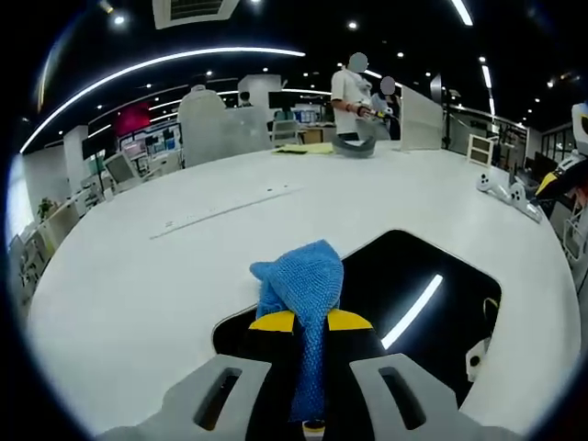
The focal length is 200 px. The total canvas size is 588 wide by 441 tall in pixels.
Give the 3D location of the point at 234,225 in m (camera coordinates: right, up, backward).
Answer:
(-0.096, -0.001, -0.259)

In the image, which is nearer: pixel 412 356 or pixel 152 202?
pixel 412 356

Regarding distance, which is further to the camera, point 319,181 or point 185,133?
point 185,133

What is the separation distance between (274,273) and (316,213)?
15.9 cm

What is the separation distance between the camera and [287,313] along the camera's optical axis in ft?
0.327

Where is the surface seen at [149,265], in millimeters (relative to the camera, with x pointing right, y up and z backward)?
(-193, -50, -182)

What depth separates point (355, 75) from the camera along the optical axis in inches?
46.48

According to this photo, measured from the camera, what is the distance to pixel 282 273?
0.126m

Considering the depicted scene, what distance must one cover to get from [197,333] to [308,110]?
607.2cm

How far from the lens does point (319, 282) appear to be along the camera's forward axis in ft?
0.373

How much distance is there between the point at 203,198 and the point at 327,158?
0.428 metres

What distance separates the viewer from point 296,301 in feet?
0.350

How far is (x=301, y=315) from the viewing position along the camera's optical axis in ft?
0.319

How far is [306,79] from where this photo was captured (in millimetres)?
4920

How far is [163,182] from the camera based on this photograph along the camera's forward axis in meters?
0.558

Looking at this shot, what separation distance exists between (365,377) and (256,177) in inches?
18.26

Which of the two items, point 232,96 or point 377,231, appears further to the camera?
point 232,96

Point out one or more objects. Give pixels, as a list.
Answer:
- mirror (432, 303)
- white table (138, 276)
